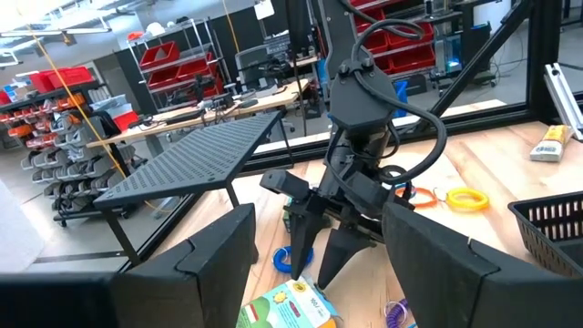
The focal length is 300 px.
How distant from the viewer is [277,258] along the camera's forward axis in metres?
0.402

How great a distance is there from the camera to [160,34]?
3953 millimetres

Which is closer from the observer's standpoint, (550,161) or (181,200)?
(550,161)

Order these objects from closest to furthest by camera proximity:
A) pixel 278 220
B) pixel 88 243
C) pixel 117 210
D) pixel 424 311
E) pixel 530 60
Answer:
pixel 424 311 < pixel 278 220 < pixel 530 60 < pixel 88 243 < pixel 117 210

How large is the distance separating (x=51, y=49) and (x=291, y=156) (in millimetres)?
4890

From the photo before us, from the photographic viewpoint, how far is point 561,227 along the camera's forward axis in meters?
0.309

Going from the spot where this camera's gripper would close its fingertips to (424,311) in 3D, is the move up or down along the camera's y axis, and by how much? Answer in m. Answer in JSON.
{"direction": "down", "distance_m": 0.020}

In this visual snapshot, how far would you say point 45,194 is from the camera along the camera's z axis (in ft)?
9.260

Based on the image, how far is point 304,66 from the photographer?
3.209m

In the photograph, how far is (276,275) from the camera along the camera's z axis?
15.24 inches

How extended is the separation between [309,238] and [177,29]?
434.1cm

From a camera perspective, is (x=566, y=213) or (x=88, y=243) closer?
(x=566, y=213)

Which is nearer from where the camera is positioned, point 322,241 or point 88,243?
point 322,241

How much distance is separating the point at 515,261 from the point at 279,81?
248.3 centimetres

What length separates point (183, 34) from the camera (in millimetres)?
3976

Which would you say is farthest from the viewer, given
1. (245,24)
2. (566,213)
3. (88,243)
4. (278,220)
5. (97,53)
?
(97,53)

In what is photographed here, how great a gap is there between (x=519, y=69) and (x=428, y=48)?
104.8cm

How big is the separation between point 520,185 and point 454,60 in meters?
3.743

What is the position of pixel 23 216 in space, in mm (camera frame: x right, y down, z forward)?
(-217, 40, 234)

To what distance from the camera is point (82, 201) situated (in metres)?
2.715

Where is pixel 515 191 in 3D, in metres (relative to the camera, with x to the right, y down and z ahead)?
(0.310, 0.035, 0.409)

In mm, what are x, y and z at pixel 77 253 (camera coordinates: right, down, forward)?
(-1732, 696, 2339)

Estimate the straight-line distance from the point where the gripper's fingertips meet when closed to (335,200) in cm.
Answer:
21.3

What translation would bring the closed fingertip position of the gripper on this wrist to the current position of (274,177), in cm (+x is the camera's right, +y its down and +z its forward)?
(-3.0, -0.9, 19.1)

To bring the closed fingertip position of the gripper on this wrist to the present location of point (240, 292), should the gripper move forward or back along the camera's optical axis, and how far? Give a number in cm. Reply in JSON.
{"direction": "back", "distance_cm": 2.1}

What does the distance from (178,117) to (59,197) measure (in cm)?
153.7

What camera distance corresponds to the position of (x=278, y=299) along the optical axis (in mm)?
314
